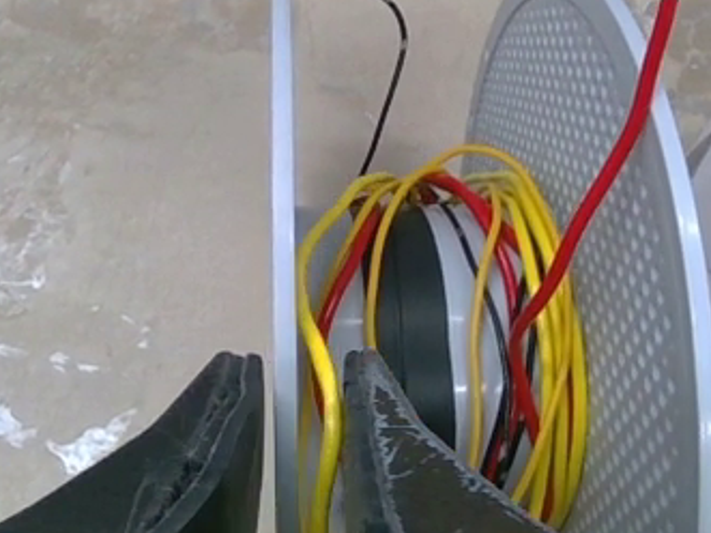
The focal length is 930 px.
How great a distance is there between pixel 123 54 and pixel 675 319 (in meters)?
0.271

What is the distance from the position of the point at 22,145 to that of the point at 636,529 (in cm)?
27.2

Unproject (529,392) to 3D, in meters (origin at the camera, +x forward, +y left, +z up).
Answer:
(0.183, -0.034, -0.024)

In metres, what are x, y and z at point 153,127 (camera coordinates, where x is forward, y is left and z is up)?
(0.353, 0.078, 0.054)

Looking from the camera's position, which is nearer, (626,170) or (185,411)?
(185,411)

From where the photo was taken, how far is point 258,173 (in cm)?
35.1

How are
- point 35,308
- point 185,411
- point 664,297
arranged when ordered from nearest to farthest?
point 185,411 → point 664,297 → point 35,308

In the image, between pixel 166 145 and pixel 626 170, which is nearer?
pixel 626 170

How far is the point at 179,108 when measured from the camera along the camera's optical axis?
356 mm

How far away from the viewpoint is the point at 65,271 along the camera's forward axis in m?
0.336

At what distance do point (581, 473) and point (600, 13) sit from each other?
0.292 ft

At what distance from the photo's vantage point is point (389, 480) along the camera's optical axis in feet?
0.300

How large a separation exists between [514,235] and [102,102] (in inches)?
8.50

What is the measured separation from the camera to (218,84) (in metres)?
0.360

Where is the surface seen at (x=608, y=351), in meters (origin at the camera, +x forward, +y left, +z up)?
(0.174, -0.047, -0.016)

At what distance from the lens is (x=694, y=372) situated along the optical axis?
145 mm

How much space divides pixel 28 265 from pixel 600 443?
23.2 centimetres

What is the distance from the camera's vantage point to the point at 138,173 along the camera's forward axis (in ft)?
1.142

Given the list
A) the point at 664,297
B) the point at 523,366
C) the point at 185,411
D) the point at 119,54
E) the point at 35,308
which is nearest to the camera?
the point at 185,411

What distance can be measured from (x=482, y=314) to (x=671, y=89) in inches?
8.90

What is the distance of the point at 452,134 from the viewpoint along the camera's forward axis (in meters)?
0.361

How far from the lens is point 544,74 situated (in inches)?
7.87
